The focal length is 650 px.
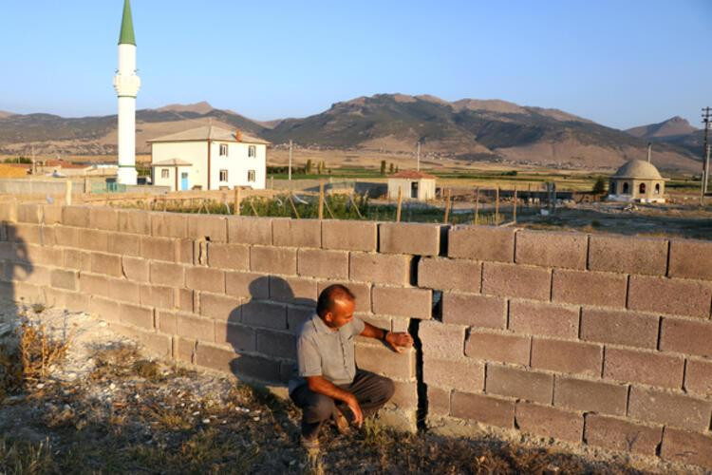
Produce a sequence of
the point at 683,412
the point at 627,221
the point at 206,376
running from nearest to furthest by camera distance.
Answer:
the point at 683,412 < the point at 206,376 < the point at 627,221

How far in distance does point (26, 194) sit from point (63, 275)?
21.8 m

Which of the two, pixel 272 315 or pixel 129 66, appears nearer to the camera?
pixel 272 315

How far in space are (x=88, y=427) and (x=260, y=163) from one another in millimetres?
45511

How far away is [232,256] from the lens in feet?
19.9

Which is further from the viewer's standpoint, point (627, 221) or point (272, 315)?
point (627, 221)

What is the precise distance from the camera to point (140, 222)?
22.3 ft

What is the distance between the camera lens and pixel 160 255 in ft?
21.8

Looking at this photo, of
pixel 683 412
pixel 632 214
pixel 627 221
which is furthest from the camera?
pixel 632 214

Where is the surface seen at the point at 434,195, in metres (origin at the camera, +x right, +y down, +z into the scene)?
(5.95, -3.21, 49.72)

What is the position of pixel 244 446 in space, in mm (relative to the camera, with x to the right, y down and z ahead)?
(-813, 1526, 4770)

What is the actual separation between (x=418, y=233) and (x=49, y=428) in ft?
10.5

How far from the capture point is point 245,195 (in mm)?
32875

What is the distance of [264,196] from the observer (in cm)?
3191

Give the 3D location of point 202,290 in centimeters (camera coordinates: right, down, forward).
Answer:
(-147, 51, 629)

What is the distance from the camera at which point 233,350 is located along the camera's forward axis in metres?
6.10

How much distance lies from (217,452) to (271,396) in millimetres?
1237

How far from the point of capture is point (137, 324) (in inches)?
273

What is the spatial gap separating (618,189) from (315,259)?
48395mm

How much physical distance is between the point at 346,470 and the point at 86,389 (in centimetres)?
269

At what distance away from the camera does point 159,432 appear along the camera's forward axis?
5016mm

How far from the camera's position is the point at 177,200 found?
84.3 ft

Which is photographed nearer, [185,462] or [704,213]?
[185,462]
